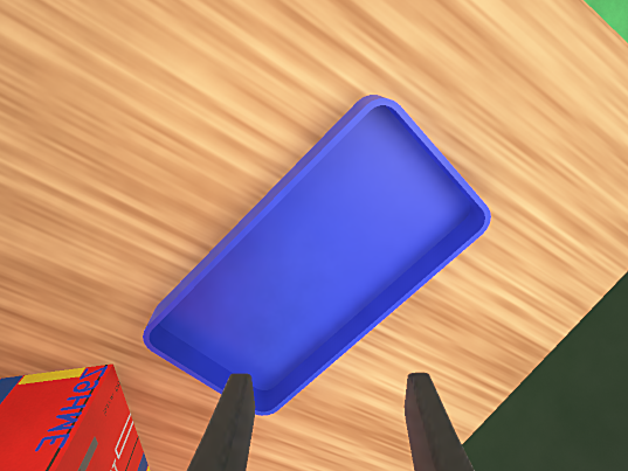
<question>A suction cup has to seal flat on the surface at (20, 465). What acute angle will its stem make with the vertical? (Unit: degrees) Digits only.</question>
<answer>90</answer>
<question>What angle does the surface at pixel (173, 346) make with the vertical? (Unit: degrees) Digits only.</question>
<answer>0</answer>
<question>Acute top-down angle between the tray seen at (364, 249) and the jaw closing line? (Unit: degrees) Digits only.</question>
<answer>44</answer>
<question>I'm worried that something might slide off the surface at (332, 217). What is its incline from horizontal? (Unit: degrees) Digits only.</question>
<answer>0</answer>
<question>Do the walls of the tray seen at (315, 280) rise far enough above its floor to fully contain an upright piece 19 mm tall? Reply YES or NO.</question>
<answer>NO</answer>
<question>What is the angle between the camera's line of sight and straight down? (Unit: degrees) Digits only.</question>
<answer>24</answer>
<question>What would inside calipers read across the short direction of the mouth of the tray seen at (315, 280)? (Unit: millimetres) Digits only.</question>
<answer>60</answer>
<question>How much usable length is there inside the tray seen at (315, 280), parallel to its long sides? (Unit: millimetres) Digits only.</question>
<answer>121</answer>
